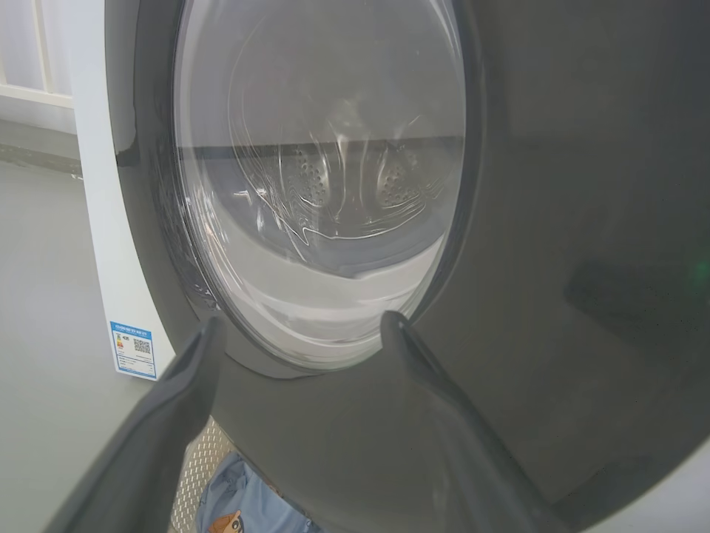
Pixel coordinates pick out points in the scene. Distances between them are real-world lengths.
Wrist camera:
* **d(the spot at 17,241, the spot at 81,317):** 387 millimetres
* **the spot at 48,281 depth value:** 746 millimetres
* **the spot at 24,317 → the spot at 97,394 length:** 272 millimetres
